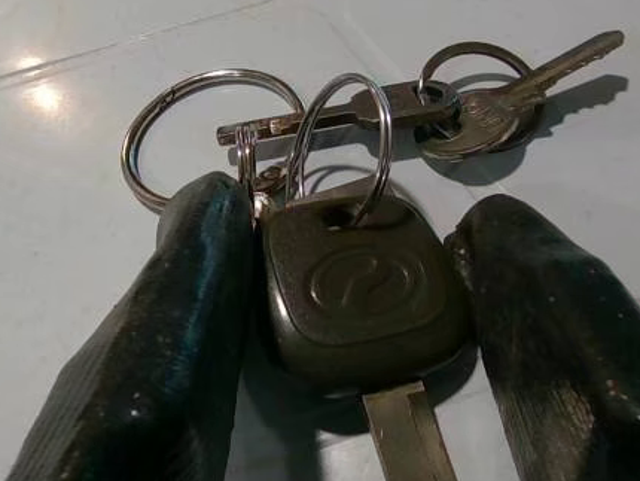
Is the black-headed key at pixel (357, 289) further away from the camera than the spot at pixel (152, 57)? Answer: nope
